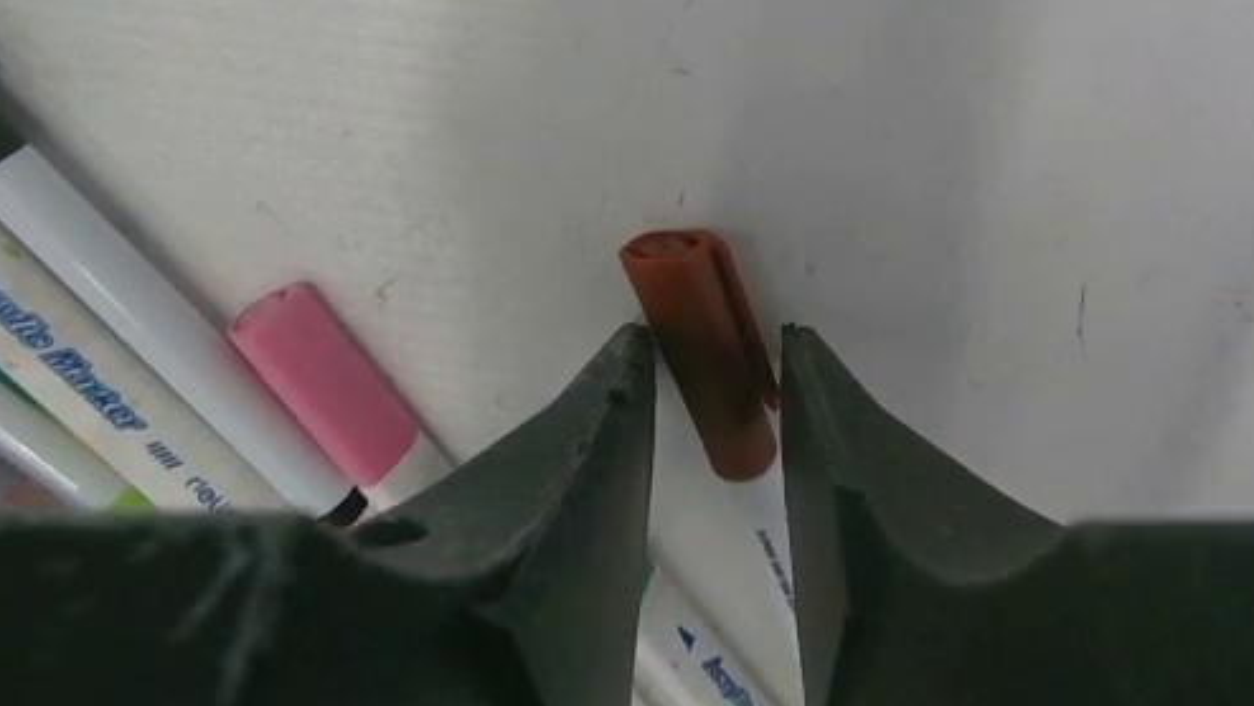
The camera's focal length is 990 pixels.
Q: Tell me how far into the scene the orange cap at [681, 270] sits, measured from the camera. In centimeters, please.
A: 13.6
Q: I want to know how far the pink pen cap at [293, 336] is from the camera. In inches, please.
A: 5.5
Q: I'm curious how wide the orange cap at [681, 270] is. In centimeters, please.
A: 1.4
